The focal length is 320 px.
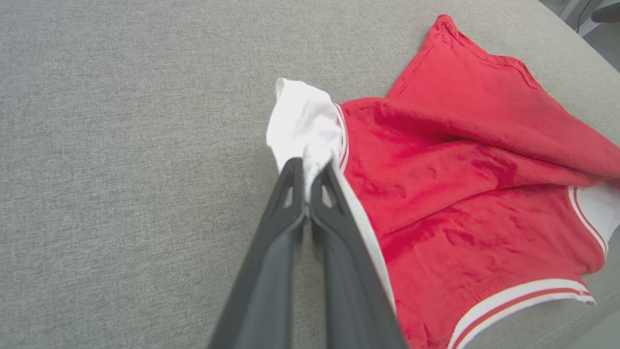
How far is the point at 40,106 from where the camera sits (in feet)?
0.692

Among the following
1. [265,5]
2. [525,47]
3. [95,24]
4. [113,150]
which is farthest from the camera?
[525,47]

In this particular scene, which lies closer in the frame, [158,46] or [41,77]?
[41,77]

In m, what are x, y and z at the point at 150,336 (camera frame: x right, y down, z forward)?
(-0.088, 0.090, 0.179)

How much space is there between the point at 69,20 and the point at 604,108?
24.70 inches

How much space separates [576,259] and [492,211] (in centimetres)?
8.5

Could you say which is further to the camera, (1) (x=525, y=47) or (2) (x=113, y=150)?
(1) (x=525, y=47)

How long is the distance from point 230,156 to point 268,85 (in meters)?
0.079

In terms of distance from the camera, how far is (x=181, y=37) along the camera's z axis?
0.902 feet

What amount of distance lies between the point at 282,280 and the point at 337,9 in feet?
1.207

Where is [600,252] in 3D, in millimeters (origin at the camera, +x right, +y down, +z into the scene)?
(251, 67, 285)

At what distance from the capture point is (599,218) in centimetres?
31.0

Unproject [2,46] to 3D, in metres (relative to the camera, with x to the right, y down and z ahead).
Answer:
(-0.243, -0.100, 0.225)

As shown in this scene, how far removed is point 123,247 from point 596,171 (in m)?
0.393

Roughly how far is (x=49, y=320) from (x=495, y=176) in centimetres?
32.9

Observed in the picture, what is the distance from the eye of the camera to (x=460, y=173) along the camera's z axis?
10.74 inches

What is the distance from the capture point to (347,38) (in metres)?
0.335

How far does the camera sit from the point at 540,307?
25.9cm

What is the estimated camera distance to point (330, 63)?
12.11 inches

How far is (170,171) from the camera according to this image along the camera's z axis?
21.7 centimetres

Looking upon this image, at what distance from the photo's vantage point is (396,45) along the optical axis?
1.155ft

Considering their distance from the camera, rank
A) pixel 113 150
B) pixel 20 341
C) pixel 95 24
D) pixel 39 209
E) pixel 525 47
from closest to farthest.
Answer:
pixel 20 341
pixel 39 209
pixel 113 150
pixel 95 24
pixel 525 47
